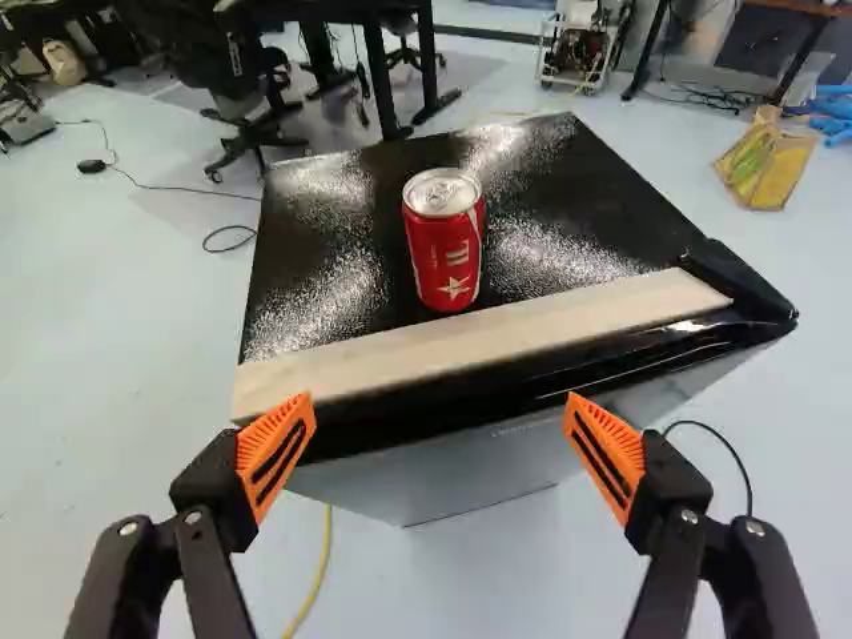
The estimated width of the red can is 5.4cm.
End to end, the red can spans about 11.4cm.
In real life, the pale strip is about 43.0cm long.
Comparing the red can with the pale strip, the object at greater depth is the pale strip.
